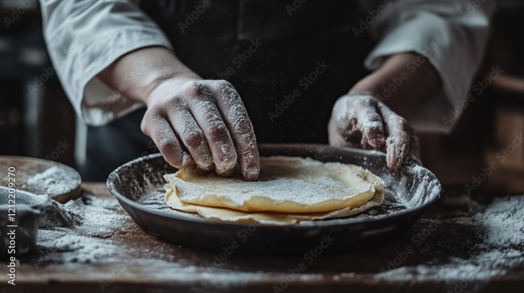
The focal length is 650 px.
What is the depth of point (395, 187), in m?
0.774
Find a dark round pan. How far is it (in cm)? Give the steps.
Location: (280, 238)
Edges: (126, 209), (437, 196)
Size in the image = sqrt((437 - 126)^2 + (209 - 196)^2) = 311 px
Physical size: about 29.0 cm
Distance from the camera = focal length * physical size / size in the image = 650 * 29.0 / 311 = 60.6 cm
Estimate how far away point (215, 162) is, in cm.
70.6
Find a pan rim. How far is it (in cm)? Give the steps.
Location: (248, 224)
Edges: (109, 190), (439, 195)
Size in the image = sqrt((439 - 109)^2 + (195 - 190)^2) = 330 px
Physical size: about 30.5 cm
Distance from the camera = focal length * physical size / size in the image = 650 * 30.5 / 330 = 60.1 cm
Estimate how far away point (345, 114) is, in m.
0.833
